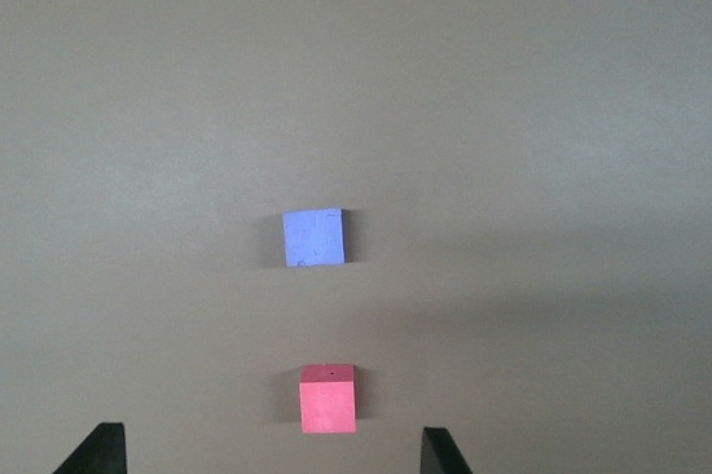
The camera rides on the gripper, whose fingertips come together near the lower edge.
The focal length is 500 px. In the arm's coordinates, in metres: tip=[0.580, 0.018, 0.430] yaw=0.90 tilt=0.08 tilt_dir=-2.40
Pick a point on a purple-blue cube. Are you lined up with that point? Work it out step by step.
Purple-blue cube: pixel (312, 237)
Spot straight below the gripper: (326, 290)
Offset right in the picture ~ -0.012 m
Offset up in the picture ~ 0.065 m
Picture right, in the arm's axes = (cos(yaw), sin(yaw)) = (cos(0.90), sin(0.90)) = (0.622, 0.783)
Picture up, in the arm's axes = (-sin(yaw), cos(yaw)) = (-0.783, 0.622)
Move = offset right * picture right + offset up * picture up = -0.012 * (0.622, 0.783) + 0.065 * (-0.783, 0.622) = (-0.058, 0.031) m
Goal = tip + move = (0.580, 0.018) + (-0.058, 0.031) = (0.522, 0.049) m
Length of the move = sqrt((-0.058)**2 + 0.031**2) = 0.066 m
Lined up (within 0.02 m)? 0.066 >= 0.02, so no
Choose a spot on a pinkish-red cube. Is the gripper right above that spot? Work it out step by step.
Pinkish-red cube: pixel (328, 399)
Spot straight below the gripper: (326, 290)
Offset right in the picture ~ 0.002 m
Offset up in the picture ~ -0.115 m
Picture right, in the arm's axes = (cos(yaw), sin(yaw)) = (cos(0.90), sin(0.90)) = (0.622, 0.783)
Picture up, in the arm's axes = (-sin(yaw), cos(yaw)) = (-0.783, 0.622)
Move = offset right * picture right + offset up * picture up = 0.002 * (0.622, 0.783) + (-0.115) * (-0.783, 0.622) = (0.091, -0.070) m
Goal = tip + move = (0.580, 0.018) + (0.091, -0.070) = (0.671, -0.052) m
Length of the move = sqrt(0.091**2 + (-0.070)**2) = 0.115 m
Lined up (within 0.02 m)? 0.115 >= 0.02, so no
